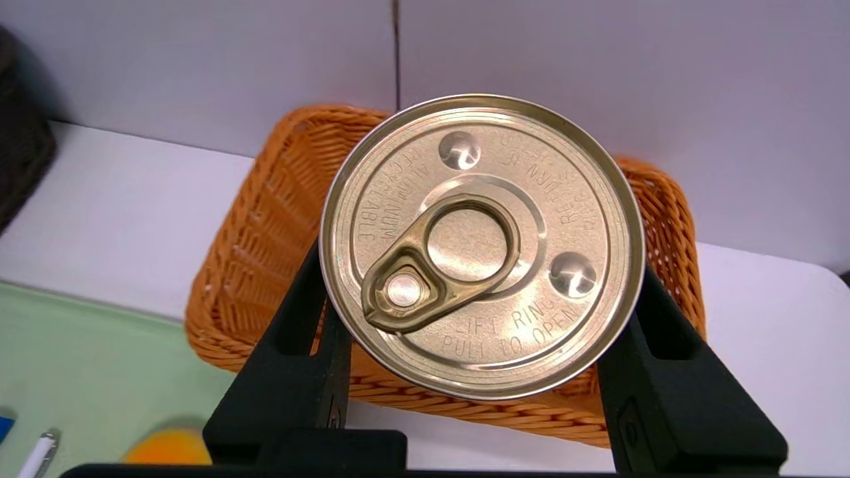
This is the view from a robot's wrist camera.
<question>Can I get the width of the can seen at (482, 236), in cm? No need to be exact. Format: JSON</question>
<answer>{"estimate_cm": 7}</answer>
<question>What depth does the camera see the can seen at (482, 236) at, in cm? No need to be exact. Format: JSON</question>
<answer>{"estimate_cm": 10}</answer>
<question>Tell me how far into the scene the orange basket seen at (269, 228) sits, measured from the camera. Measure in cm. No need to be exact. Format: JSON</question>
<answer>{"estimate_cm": 29}</answer>
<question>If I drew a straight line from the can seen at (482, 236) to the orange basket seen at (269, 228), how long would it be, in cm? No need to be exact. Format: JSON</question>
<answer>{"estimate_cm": 23}</answer>
